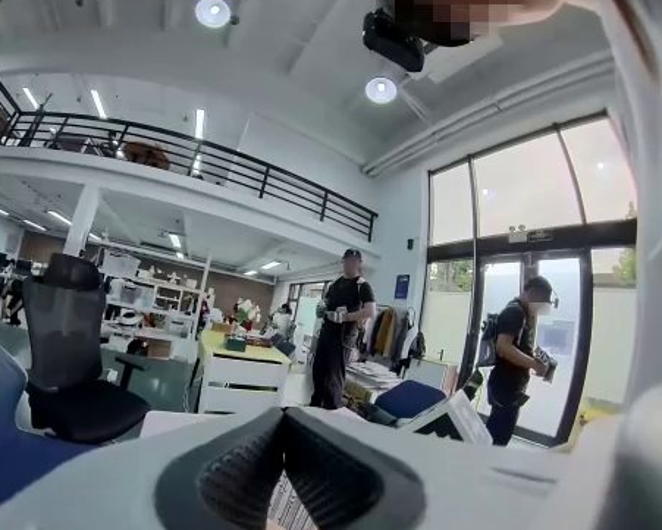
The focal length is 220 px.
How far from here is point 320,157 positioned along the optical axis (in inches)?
190.45

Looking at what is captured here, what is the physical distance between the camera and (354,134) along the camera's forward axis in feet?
17.14

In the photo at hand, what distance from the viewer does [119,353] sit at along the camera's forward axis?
7.243 feet

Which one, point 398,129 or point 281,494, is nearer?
point 281,494

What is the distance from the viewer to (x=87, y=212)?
199.3cm

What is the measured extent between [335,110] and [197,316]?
5.33 meters

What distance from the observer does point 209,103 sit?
3.88 metres

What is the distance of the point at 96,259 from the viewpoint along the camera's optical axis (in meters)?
2.33

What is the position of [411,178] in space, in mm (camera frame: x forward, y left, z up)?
(4847, -1793, 1912)

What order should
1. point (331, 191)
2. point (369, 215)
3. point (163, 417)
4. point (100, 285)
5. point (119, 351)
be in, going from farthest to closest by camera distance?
point (369, 215), point (331, 191), point (119, 351), point (100, 285), point (163, 417)

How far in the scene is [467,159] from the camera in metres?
4.09

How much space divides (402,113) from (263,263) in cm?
499.7

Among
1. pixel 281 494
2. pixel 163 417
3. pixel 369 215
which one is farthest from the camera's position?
pixel 369 215

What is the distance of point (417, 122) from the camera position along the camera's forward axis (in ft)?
15.32

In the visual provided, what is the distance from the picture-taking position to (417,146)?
14.577ft

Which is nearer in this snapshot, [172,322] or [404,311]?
[172,322]

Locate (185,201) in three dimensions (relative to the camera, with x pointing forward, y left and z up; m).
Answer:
(2.881, 2.128, 1.034)

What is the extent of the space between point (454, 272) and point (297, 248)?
302.6 cm

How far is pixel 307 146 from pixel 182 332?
14.668 feet

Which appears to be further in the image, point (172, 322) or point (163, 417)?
point (172, 322)

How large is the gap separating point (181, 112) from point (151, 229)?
299.9cm

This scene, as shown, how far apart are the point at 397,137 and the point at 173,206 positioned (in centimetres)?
503.5

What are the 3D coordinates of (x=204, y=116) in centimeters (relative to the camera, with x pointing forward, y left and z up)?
(425.9, 272.1, 360.1)
